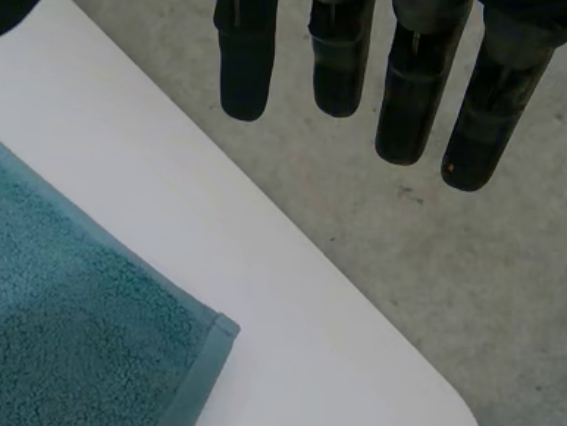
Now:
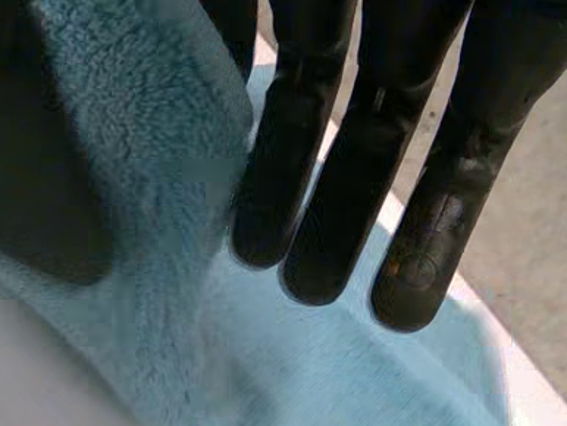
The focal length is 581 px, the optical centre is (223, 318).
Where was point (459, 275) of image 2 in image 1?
[292, 224]
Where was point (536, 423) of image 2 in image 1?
[358, 357]
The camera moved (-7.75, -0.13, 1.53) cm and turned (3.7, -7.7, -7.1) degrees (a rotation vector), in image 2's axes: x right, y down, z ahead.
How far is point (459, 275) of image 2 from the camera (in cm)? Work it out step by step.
Same point in image 1: (292, 224)
Lens distortion: small
With the camera's turn undone = (292, 224) rotated by (-3.7, 7.7, 7.1) degrees = (381, 274)
Parallax in x = 381 − 459 = -78 px
Pixels from centre = 381 − 223 = 158 px
Depth = (focal length × move right − pixels from centre × move ahead) / parallax = (581 × (-7.75) − 158 × 1.53) / (-78) = (-4502.75 − 241.74) / (-78) = -4744.49 / (-78) = 60.8 cm
